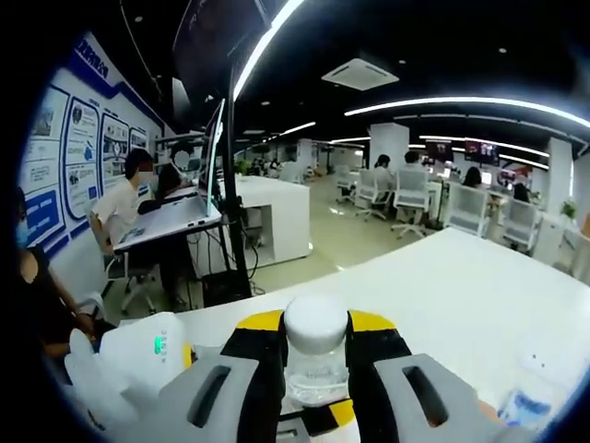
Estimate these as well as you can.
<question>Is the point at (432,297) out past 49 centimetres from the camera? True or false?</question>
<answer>false</answer>
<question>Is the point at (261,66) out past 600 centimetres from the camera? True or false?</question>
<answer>false</answer>
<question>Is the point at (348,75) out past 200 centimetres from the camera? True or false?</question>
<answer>true</answer>
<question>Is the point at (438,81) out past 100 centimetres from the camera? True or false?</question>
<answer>true</answer>
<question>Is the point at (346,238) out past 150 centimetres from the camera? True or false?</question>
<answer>true</answer>
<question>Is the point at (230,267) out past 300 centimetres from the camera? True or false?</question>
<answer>false</answer>
